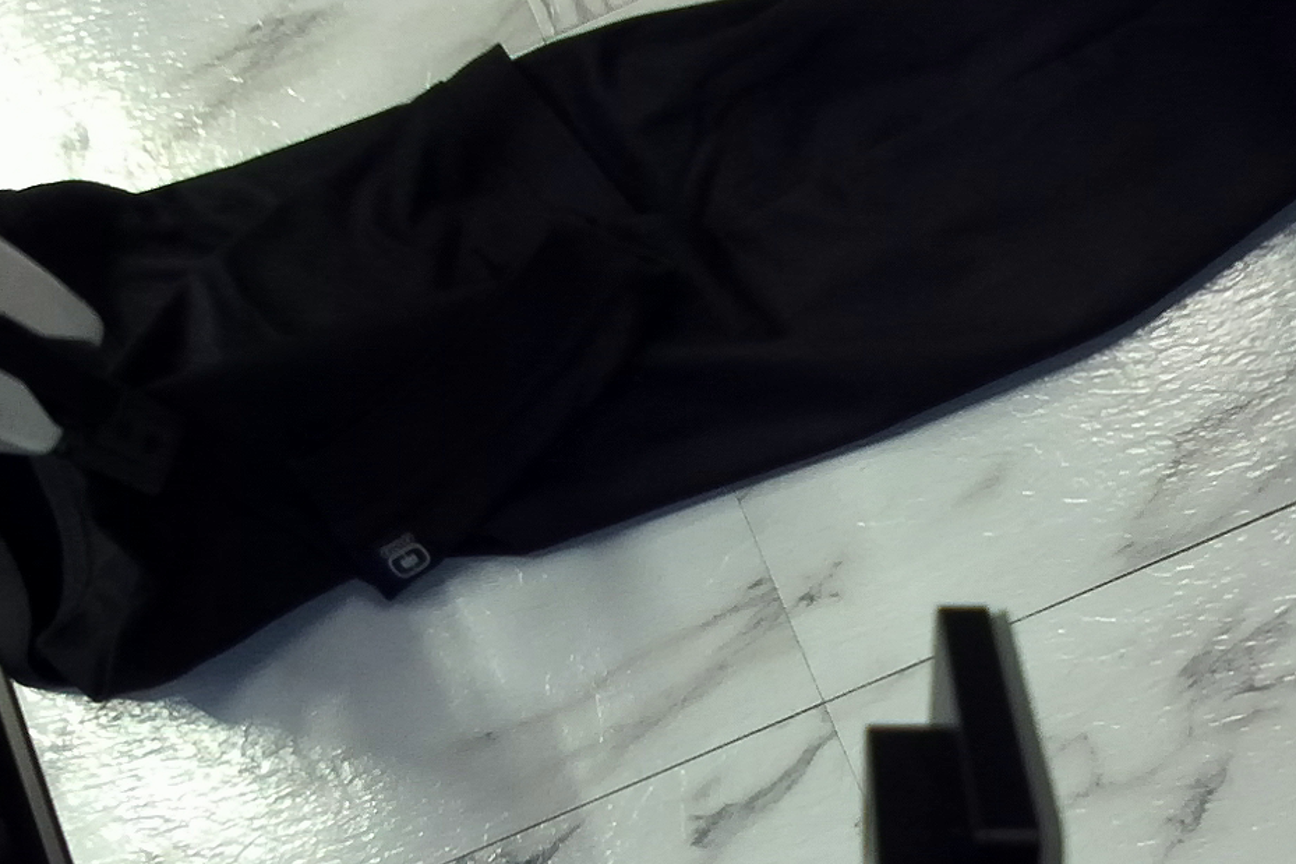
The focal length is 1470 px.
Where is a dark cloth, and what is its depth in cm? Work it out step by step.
Location: (741, 224)
Edge pixels: (732, 0), (860, 438)
Apparent span = √((860 - 732)² + (438 - 0)²) = 456 px
Real span ≈ 19.2 cm
Distance = focal length · real span / apparent span = 1470 · 19.2 / 456 = 61.9 cm
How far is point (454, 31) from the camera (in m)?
0.627
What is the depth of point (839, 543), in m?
0.587
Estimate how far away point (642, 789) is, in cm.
58.2
